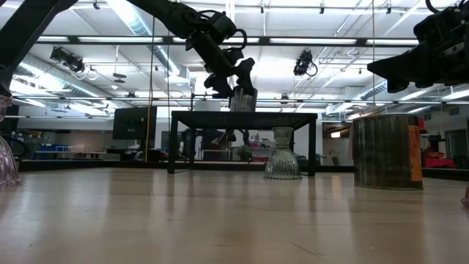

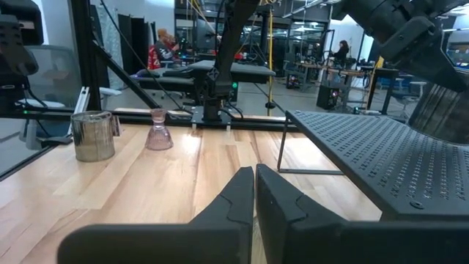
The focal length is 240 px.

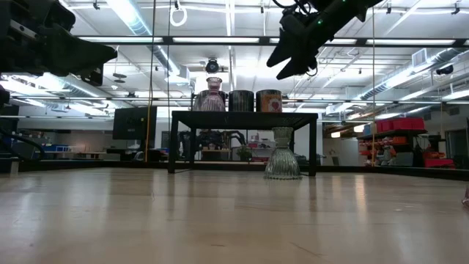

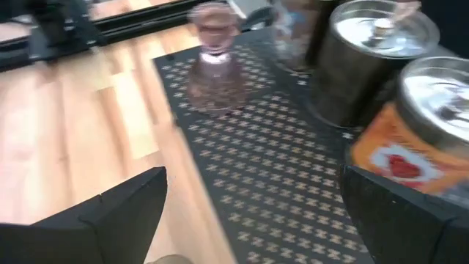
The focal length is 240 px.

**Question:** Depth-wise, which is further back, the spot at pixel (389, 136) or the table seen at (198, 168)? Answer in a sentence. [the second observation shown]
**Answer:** Of the spot at pixel (389, 136) and the table seen at (198, 168), the more remote from the camera is the table seen at (198, 168).

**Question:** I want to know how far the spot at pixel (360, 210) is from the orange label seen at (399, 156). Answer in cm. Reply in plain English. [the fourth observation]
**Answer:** Straight-line distance, the spot at pixel (360, 210) to the orange label seen at (399, 156): 9.8 cm.

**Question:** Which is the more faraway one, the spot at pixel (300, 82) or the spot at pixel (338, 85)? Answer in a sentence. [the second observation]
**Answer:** From the camera's viewpoint, the farther of the spot at pixel (300, 82) and the spot at pixel (338, 85) is the spot at pixel (300, 82).

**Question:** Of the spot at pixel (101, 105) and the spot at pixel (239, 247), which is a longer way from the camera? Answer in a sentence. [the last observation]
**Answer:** Between the spot at pixel (101, 105) and the spot at pixel (239, 247), the more distant from the lens is the spot at pixel (101, 105).

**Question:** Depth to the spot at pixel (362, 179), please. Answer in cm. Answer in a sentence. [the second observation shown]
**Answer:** Along the camera's viewing axis, the spot at pixel (362, 179) is 22.8 cm out.

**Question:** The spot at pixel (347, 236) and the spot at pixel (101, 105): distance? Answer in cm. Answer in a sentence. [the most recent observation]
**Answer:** The straight-line distance between the spot at pixel (347, 236) and the spot at pixel (101, 105) is 43.1 cm.

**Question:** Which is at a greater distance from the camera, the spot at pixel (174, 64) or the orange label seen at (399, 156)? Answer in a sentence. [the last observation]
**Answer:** Comparing the orange label seen at (399, 156) and the spot at pixel (174, 64), the more distant object is the spot at pixel (174, 64).

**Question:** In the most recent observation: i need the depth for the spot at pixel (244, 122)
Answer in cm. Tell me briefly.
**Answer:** The depth of the spot at pixel (244, 122) is 24.4 cm.

